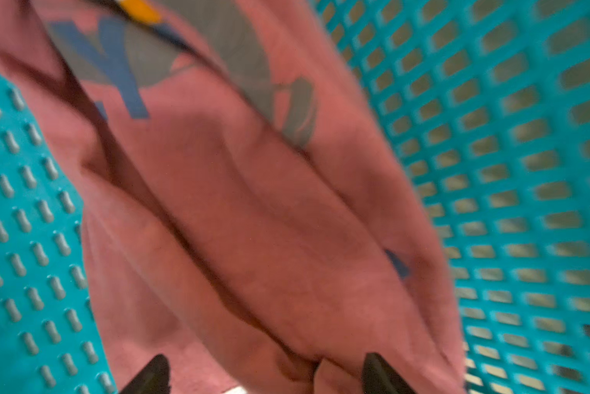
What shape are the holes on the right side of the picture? Rounded rectangles
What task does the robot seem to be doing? It seems to be handling laundry, either picking a garment from a basket or putting one in.
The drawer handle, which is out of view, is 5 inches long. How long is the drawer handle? 5 inches
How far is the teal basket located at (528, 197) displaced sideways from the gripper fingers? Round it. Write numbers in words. four inches to the right
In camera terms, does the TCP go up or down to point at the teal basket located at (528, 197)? up
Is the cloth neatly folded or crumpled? The cloth is crumpled and lies in loose folds.
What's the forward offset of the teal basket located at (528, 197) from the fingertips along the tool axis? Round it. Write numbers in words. one inch
